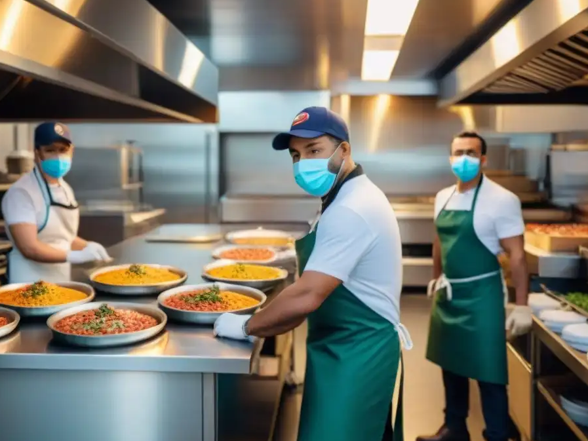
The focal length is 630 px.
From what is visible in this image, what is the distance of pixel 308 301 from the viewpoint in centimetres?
187

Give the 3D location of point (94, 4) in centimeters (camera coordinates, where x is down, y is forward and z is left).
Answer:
(-60, 177, 56)

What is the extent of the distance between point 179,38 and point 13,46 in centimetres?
92

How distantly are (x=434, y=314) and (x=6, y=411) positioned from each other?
2.18 m

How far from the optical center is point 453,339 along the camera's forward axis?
10.2 ft

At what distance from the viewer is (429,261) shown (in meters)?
6.53

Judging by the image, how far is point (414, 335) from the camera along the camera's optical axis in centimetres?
512

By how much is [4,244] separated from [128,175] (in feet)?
7.65

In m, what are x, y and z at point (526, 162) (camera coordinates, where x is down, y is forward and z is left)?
(-0.63, 6.82, -2.50)

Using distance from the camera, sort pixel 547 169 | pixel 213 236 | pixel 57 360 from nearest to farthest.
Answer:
pixel 57 360 < pixel 213 236 < pixel 547 169

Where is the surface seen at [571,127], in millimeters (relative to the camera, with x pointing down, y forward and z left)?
(-854, 5840, -2550)

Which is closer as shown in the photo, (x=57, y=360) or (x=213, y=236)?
(x=57, y=360)

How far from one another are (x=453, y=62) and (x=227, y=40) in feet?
6.41

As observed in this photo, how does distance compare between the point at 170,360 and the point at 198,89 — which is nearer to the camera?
the point at 170,360

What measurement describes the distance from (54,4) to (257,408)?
1776 millimetres

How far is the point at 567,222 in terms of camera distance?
5.33 metres

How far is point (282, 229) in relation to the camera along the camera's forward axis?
4.99 m

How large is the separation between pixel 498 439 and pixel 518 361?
0.48 metres

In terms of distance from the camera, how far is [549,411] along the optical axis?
9.58ft

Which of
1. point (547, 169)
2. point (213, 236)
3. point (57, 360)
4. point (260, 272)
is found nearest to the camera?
point (57, 360)

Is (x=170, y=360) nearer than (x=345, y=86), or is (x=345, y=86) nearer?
(x=170, y=360)

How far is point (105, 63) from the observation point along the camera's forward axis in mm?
2647

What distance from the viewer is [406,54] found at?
188 inches
